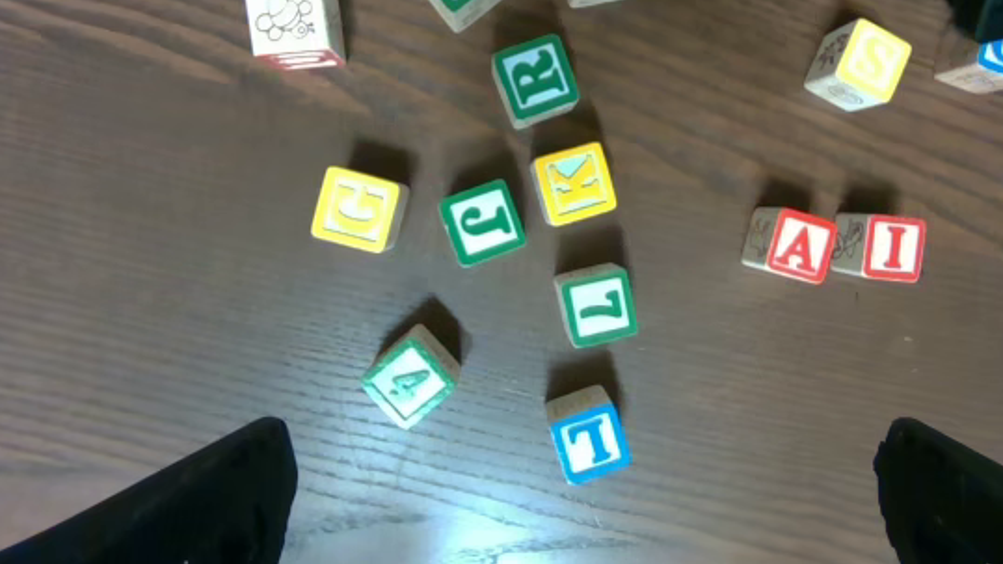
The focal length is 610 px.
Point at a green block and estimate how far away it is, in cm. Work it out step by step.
Position in the image: (484, 224)
Opposite edges: (449, 235), (516, 210)
Size in the image = sqrt((516 - 449)^2 + (235 - 210)^2) = 72 px
Actual size: about 2.9 cm
Depth = focal length * actual size / size in the image = 610 * 2.9 / 72 = 24.6 cm
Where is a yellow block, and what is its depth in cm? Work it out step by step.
Position in the image: (570, 174)
Opposite edges: (540, 194), (610, 174)
Size in the image = sqrt((610 - 540)^2 + (194 - 174)^2) = 73 px
Actual size: about 3.1 cm
Depth = focal length * actual size / size in the image = 610 * 3.1 / 73 = 25.9 cm
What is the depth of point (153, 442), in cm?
26.9
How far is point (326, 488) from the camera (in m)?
0.281
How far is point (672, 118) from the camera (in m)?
0.294
